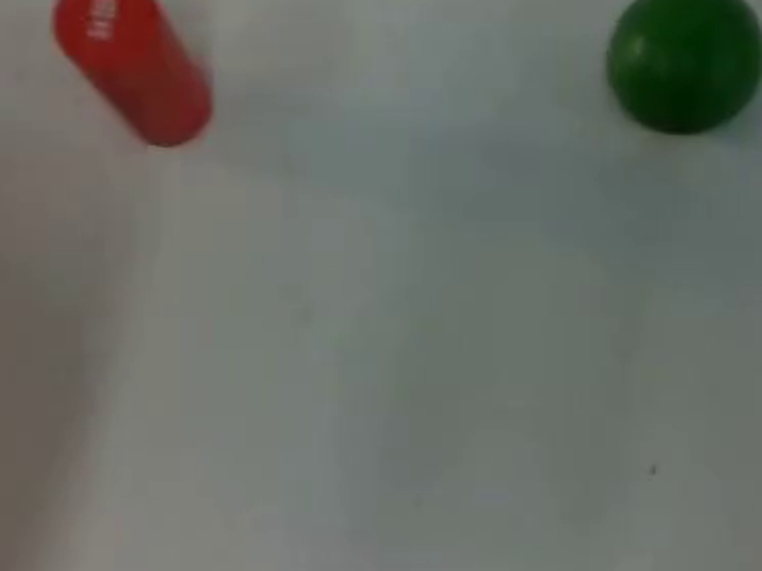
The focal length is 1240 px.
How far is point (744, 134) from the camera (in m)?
0.379
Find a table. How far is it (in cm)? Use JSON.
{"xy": [502, 443], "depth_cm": 36.6}
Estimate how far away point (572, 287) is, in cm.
37.4
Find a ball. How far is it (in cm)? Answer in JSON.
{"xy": [685, 54], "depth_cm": 34.8}
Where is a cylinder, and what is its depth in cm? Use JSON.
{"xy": [130, 58], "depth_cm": 33.5}
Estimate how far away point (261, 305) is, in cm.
37.9
